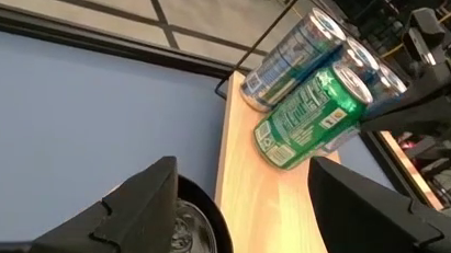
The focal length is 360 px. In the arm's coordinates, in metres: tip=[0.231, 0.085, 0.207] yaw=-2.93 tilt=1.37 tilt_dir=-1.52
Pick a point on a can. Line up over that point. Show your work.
Can: at (191, 243)
Going straight down, the gripper lands: below the picture
Gap right in the picture: about 0.012 m
Gap up in the picture: about 0.003 m
Picture right, in the arm's axes = (cos(yaw), sin(yaw)) = (cos(-2.93), sin(-2.93)) = (-0.978, -0.210)
Picture up, in the arm's axes = (-sin(yaw), cos(yaw)) = (0.210, -0.978)
Move = gap right * picture right + gap up * picture up = 0.012 * (-0.978, -0.210) + 0.003 * (0.210, -0.978) = (-0.011, -0.005) m
Target = tip + move = (0.231, 0.085) + (-0.011, -0.005) = (0.220, 0.080) m
Length of the move = sqrt((-0.011)^2 + (-0.005)^2) = 0.012 m
Lined up before moving (within 0.02 m)? 0.012 < 0.02, so yes
